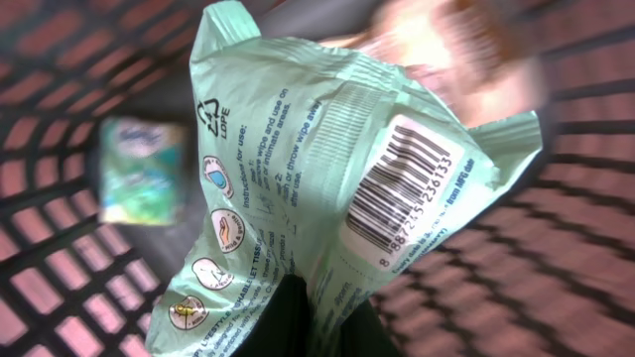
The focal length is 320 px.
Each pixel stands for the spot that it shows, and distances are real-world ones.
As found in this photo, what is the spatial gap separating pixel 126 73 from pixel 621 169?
1.113 ft

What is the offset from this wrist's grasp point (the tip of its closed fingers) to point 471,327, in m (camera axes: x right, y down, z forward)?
(0.097, 0.059, 0.105)

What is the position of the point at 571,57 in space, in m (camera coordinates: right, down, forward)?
(0.186, -0.090, 0.235)

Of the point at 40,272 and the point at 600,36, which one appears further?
the point at 600,36

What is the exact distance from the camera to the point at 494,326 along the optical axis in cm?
19.3

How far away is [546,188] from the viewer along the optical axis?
0.868ft

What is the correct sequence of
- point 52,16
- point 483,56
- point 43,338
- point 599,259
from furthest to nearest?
point 483,56
point 599,259
point 43,338
point 52,16

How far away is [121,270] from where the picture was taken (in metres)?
0.230

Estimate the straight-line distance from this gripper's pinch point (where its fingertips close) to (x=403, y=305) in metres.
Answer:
0.173

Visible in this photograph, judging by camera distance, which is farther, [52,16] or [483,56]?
[483,56]

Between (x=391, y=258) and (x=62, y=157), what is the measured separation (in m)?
0.239

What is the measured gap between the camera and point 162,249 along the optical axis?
0.870 ft

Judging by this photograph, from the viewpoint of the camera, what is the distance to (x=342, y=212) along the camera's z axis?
73mm

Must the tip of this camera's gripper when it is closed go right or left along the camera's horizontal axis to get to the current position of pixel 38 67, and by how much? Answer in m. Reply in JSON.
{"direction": "left", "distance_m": 0.134}

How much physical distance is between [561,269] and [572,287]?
1.5 centimetres

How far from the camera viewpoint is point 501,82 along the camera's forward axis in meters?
0.258

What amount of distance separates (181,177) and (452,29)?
8.83 inches

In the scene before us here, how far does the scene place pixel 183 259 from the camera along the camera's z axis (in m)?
0.272

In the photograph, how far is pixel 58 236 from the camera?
0.648 ft

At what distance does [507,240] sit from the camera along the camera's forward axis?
245 mm

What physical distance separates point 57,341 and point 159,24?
180 mm

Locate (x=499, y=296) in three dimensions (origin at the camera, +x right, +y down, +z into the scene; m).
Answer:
(0.119, 0.076, 0.209)

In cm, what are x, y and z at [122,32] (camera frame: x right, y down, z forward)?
(-10.2, -7.7, 16.7)

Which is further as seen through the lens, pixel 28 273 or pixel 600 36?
pixel 600 36

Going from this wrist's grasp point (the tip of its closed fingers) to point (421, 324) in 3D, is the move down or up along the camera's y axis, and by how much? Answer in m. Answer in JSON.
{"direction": "down", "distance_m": 0.067}

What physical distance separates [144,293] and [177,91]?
15.3 centimetres

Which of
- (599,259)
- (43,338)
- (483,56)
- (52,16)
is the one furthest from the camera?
(483,56)
